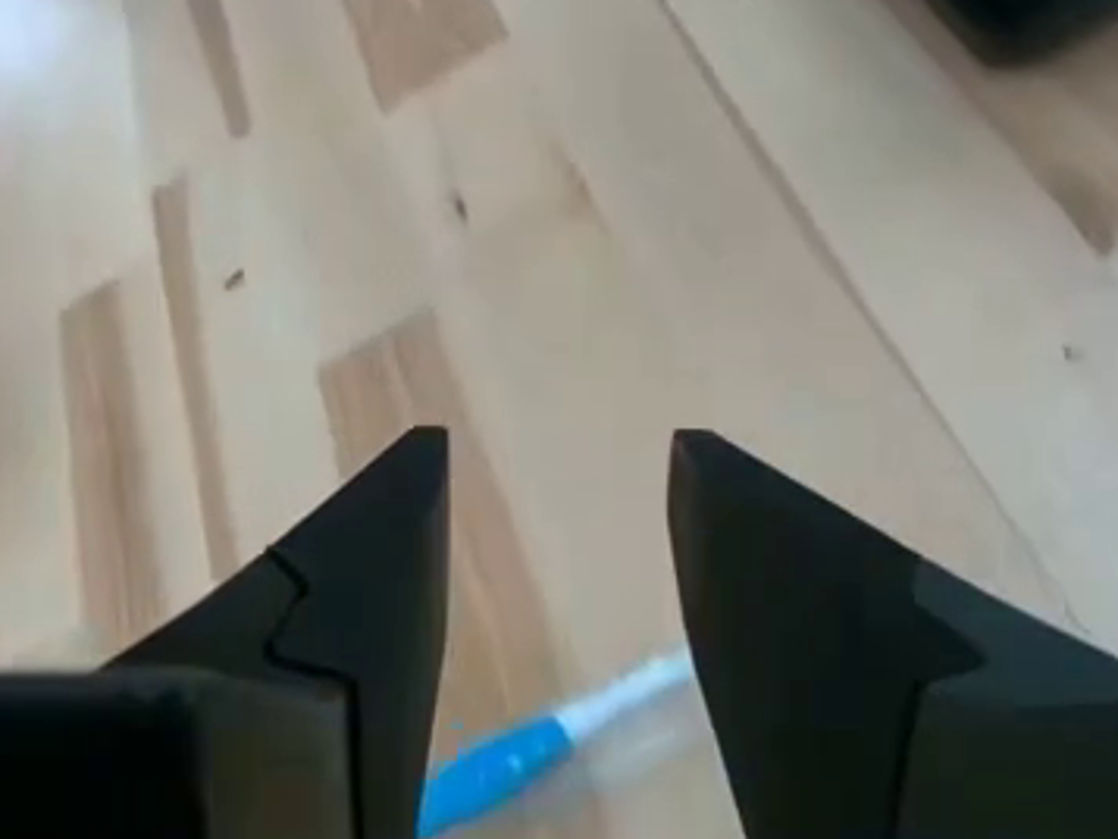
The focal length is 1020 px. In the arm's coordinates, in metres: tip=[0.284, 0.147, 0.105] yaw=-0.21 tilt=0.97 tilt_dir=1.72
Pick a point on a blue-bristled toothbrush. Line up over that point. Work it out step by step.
Blue-bristled toothbrush: pixel (496, 771)
Going straight down, the gripper lands at: (785, 651)
Error right in the image ≈ -0.060 m
Error up in the image ≈ -0.020 m
Image right, in the arm's axes = (cos(yaw), sin(yaw)) = (cos(-0.21), sin(-0.21)) = (0.978, -0.208)
Image up, in the arm's axes = (-sin(yaw), cos(yaw)) = (0.208, 0.978)
Move = error right · image right + error up · image up = -0.060 · (0.978, -0.208) + (-0.020) · (0.208, 0.978) = (-0.063, -0.007) m
Goal = tip + move = (0.284, 0.147) + (-0.063, -0.007) = (0.221, 0.140) m
Distance to move = √((-0.063)² + (-0.007)²) = 0.063 m
Lined up before the move (within 0.02 m)? 0.063 ≥ 0.02, so no
